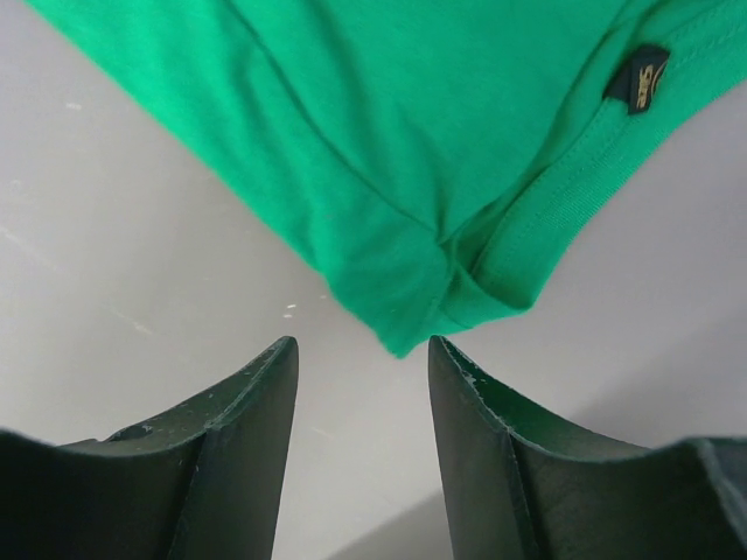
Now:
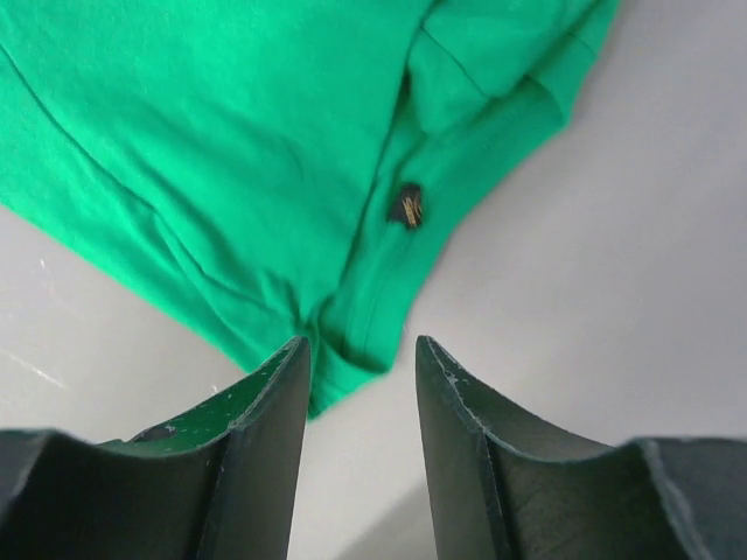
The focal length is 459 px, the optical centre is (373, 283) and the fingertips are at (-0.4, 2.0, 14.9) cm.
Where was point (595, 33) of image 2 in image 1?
out of view
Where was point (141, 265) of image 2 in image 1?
[214, 123]
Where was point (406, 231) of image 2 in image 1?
[626, 116]
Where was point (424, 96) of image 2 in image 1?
out of view
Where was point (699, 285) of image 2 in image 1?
out of view
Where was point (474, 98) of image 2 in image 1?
out of view
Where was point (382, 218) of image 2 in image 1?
[600, 92]
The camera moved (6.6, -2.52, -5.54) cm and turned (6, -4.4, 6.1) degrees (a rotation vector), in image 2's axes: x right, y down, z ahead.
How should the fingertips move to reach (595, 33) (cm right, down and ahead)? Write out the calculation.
Match in image 1: out of view, so can't triangulate
Depth ≈ 15.0 cm
Right of the camera ≈ 7.4 cm
Down from the camera ≈ -8.3 cm
Offset = (right, down, depth) − fingertips = (7.4, -8.3, 15.0) − (-0.4, 2.0, 14.9) = (7.8, -10.3, 0.1) cm
Between the fingers? no
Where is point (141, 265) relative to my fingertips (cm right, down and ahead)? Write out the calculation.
Match in image 1: (214, 123)
Lens distortion: small
Corrected for the turn = (214, 123) rotated by (-6, 4.4, -6.1) degrees = (244, 193)
Shift in x = 244 − 141 = 103 px
Pixels from centre = 244 − 373 = -129 px
Depth = (focal length × move right − pixels from centre × move ahead) / shift = (459 × 6.6 − (-129) × (-5.54)) / 103 = (3029.4 − 714.66) / 103 = 2314.74 / 103 = 22.5 cm
Right of the camera = (x − centre x) × depth / focal length = (141 − 373) × 22.5 / 459 = -11.4 cm
Down from the camera = (y − centre y) × depth / focal length = (265 − 283) × 22.5 / 459 = -0.9 cm
Offset = (right, down, depth) − fingertips = (-11.4, -0.9, 22.5) − (-0.4, 2.0, 14.9) = (-11.0, -2.9, 7.6) cm
Between the fingers? no
